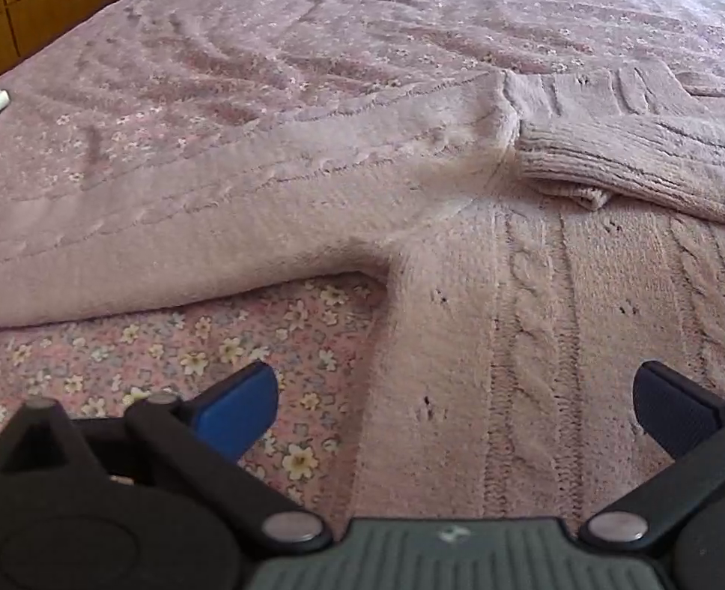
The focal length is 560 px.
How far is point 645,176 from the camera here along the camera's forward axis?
235mm

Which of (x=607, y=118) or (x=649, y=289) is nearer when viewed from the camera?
(x=649, y=289)

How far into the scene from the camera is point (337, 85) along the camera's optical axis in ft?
1.225

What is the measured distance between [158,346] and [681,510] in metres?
0.197

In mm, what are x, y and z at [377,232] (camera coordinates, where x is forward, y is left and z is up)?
(224, -6, 25)

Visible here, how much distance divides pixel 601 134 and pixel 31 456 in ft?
0.896

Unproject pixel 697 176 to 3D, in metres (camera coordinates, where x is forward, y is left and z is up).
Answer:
(0.232, -0.163, 0.056)

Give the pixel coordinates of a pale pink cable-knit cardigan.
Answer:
(597, 294)

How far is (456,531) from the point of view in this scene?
6.3 cm

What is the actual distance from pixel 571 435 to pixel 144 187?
257 mm

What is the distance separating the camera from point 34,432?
84 mm

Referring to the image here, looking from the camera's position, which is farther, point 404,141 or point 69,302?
point 404,141

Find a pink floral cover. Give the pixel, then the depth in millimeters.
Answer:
(72, 391), 199 millimeters

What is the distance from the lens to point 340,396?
0.625 ft

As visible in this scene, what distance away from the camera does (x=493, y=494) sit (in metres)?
0.155

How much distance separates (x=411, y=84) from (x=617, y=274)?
0.644 ft

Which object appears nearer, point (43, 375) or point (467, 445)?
point (467, 445)

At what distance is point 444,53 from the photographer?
1.331 feet

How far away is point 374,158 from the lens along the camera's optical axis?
28.5cm
